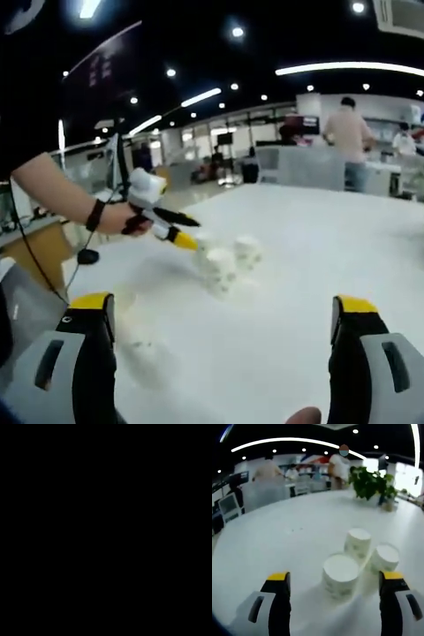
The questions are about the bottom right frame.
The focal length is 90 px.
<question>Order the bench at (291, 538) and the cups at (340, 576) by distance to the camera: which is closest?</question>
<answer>cups</answer>
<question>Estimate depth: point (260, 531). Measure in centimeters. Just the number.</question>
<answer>36.9</answer>
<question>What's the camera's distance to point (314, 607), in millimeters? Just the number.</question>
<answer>130</answer>
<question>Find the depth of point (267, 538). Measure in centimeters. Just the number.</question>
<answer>32.3</answer>
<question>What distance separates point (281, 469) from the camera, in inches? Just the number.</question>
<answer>145.1</answer>
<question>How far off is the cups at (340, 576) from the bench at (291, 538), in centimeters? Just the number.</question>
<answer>24.5</answer>
